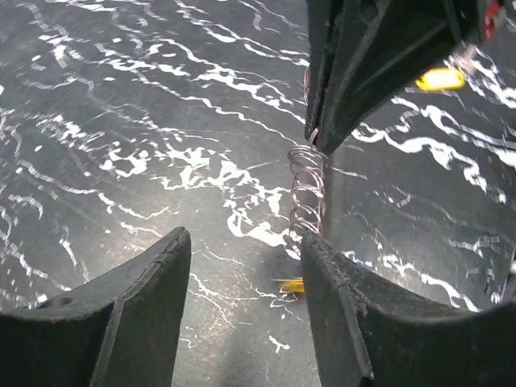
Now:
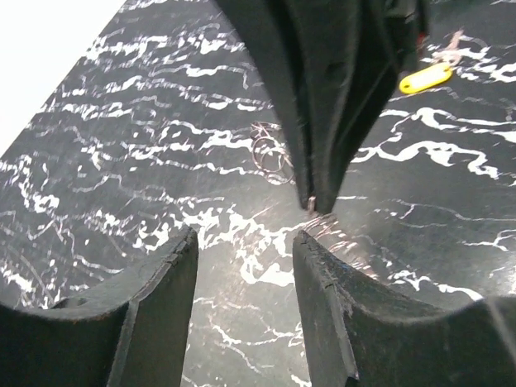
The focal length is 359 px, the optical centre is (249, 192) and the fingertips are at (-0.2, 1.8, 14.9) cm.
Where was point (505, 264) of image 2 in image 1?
[479, 268]
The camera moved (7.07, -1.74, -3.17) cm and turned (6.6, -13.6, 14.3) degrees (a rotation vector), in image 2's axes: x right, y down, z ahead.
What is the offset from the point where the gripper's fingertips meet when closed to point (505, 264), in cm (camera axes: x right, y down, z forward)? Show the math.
Match in image 1: (479, 268)
Lens distortion: small
Without the rotation = (479, 268) rotated by (-6.6, 13.6, -14.3) degrees = (654, 247)
Disparity in x = 654 - 505 = 149 px
Pixels from centre = 654 - 249 = 405 px
Depth = (focal length * move right - pixels from centre * move ahead) / disparity = (359 * 7.07 - 405 * (-3.17)) / 149 = (2538.13 - (-1283.85)) / 149 = 3821.98 / 149 = 25.7 cm
Right of the camera: about 18.6 cm
Down from the camera: about 5.2 cm
From the fingertips = (right, down, depth) - fingertips = (18.6, 5.2, 25.7) - (-0.2, 1.8, 14.9) = (18.8, 3.4, 10.8) cm
Between the fingers? no
